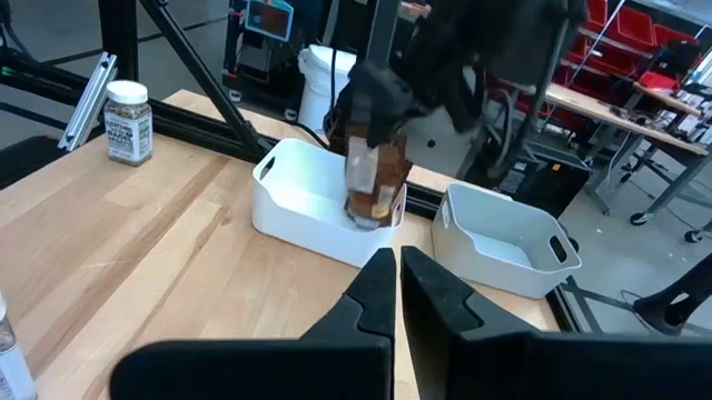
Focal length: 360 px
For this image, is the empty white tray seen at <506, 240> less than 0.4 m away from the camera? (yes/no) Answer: No.
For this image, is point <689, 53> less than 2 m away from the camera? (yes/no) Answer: No.
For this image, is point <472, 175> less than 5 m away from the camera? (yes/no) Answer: Yes.
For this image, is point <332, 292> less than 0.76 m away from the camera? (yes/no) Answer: Yes.
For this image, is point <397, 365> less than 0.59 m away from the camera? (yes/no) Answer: Yes.
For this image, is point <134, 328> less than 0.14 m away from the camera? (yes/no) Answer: No.
